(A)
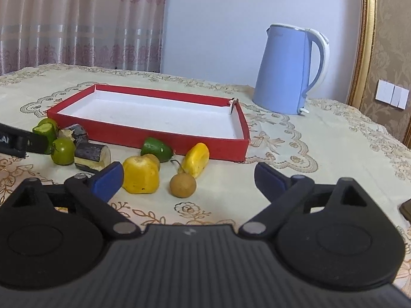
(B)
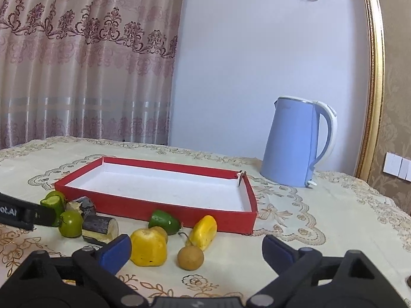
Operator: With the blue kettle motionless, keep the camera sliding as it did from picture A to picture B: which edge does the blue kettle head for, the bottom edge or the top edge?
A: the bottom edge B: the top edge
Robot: A
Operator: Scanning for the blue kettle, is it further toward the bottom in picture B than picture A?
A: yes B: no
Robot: A
